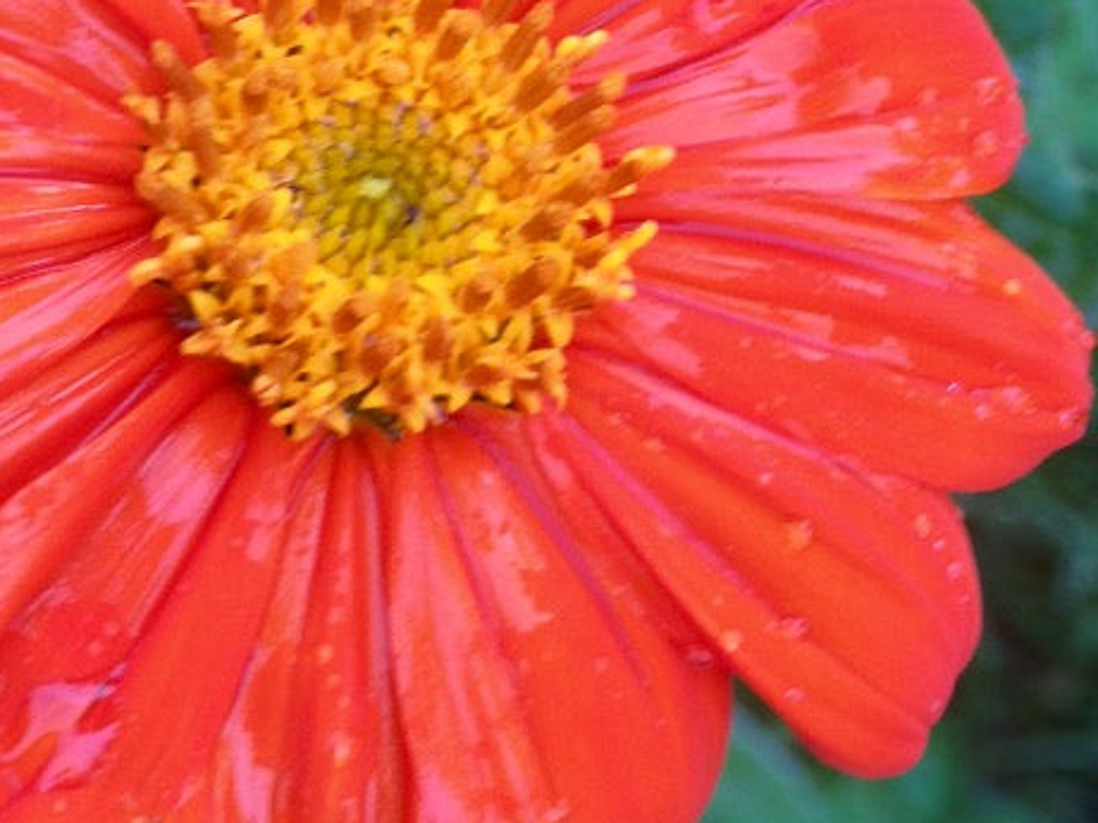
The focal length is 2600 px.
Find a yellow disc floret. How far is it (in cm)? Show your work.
Pixel: (385, 194)
Endpoints: (137, 113), (628, 261)
Size in pixels = √((628 − 137)² + (261 − 113)²) = 513 px
Real size ≈ 2.6 cm
Distance from the camera = focal length × real size ÷ size in pixels = 2600 × 2.6 ÷ 513 = 13.2 cm
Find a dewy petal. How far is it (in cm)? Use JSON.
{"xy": [323, 814], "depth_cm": 12.1}
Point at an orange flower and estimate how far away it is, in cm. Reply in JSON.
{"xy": [349, 287], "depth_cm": 13.3}
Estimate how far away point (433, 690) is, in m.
0.12
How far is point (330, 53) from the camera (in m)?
0.13
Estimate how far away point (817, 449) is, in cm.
12.8
